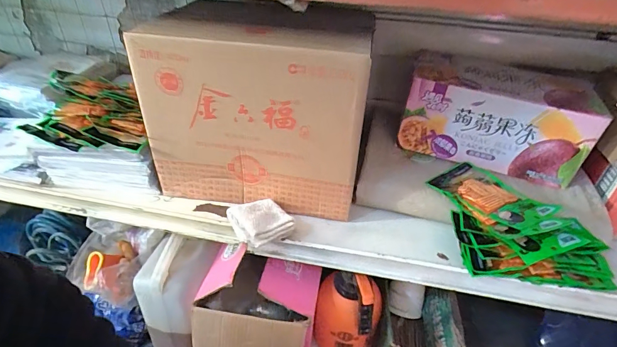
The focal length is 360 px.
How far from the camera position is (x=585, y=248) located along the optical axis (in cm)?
47.5

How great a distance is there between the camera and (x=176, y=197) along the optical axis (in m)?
0.642

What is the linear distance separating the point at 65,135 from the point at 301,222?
410 mm

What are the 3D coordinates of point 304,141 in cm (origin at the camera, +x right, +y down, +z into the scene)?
(-0.6, -4.8, 54.2)

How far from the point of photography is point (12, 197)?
2.132ft

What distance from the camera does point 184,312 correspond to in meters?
0.665

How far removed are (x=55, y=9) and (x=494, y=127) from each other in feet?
3.170

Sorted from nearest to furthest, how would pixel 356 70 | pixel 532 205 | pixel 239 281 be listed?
pixel 356 70, pixel 532 205, pixel 239 281

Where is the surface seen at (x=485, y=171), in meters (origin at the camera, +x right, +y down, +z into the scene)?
(0.307, -0.004, 0.621)

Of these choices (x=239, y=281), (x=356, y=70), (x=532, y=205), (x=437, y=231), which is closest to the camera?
(x=356, y=70)

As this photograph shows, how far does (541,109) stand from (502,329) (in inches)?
19.53

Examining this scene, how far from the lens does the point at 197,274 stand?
680mm

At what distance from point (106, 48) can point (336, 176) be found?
696 mm

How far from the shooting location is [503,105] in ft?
1.829

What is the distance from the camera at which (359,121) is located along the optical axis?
1.726 feet

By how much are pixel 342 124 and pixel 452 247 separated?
0.264 metres

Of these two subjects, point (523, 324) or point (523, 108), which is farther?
point (523, 324)

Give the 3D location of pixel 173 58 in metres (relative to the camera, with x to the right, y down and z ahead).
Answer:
(-0.177, -0.152, 0.476)

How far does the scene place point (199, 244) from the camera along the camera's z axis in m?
0.726

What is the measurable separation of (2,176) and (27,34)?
1.500 feet

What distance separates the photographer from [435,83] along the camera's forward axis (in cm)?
57.4

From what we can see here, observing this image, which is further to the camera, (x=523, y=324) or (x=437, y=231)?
(x=523, y=324)

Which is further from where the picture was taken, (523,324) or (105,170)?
(523,324)
